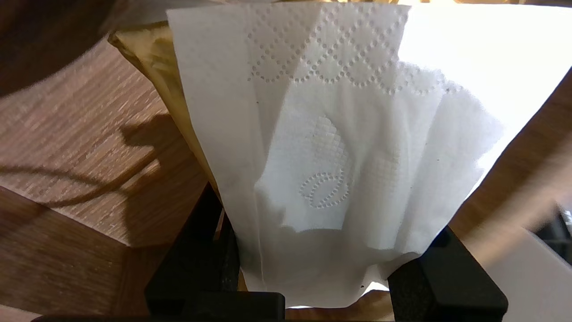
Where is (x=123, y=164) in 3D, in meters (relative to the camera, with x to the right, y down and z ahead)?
(-0.106, 0.001, 0.190)

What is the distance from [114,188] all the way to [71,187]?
25 millimetres

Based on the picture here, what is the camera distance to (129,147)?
184 millimetres

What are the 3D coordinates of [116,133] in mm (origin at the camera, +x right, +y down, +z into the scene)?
(-103, -19, 177)

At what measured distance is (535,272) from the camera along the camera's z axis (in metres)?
0.16

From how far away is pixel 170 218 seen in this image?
0.23 metres

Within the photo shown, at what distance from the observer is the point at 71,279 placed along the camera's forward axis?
187 mm

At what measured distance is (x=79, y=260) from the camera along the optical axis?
0.646 feet

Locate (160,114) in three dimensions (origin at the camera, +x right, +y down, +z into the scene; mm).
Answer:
(-75, -30, 176)

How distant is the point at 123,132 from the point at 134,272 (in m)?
0.11

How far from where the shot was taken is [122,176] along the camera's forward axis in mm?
195

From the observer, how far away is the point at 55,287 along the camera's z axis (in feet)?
0.58

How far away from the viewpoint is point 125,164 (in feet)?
0.62

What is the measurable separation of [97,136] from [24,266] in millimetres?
86

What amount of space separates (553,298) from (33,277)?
284 millimetres

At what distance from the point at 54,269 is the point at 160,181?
0.268 ft

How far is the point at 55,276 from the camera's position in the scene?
180mm

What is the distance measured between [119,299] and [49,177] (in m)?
0.10
